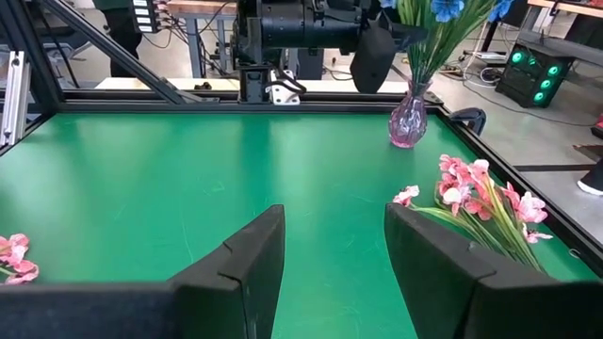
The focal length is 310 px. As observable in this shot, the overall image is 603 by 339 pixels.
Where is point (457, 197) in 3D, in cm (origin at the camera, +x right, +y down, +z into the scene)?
(18.3, 3.5, 35.4)

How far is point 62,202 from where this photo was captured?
363mm

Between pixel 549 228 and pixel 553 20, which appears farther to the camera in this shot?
pixel 553 20

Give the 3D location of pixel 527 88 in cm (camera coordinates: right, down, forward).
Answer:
(208.4, -71.9, 278.0)

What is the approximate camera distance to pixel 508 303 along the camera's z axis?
0.052 metres

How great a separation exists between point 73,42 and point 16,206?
7.349 ft

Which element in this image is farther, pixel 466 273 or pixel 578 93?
pixel 578 93

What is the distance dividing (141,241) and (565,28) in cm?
376.0

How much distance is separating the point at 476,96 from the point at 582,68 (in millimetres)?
896

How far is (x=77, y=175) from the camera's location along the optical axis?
407 millimetres

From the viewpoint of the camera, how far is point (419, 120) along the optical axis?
0.483 meters

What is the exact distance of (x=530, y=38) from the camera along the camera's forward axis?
2917mm

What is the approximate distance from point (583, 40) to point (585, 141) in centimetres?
97.7

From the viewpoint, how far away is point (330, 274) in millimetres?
304

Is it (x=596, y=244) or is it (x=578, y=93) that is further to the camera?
(x=578, y=93)

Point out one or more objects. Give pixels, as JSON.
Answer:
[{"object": "small pinkish glass vase", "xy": [409, 120]}]

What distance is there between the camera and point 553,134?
7.801 ft

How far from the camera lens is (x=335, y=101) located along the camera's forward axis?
2.098 ft
